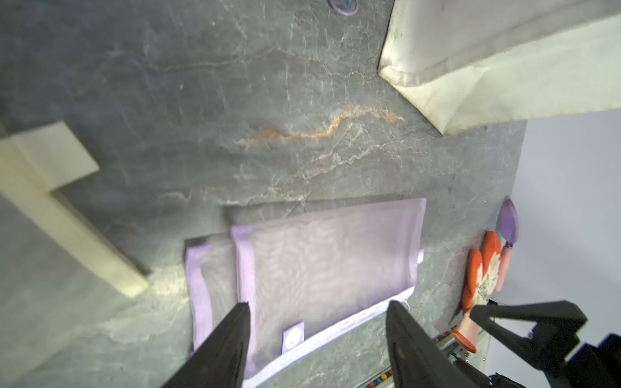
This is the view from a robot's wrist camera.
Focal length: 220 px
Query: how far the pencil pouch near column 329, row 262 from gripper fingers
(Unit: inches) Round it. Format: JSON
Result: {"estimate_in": 4}
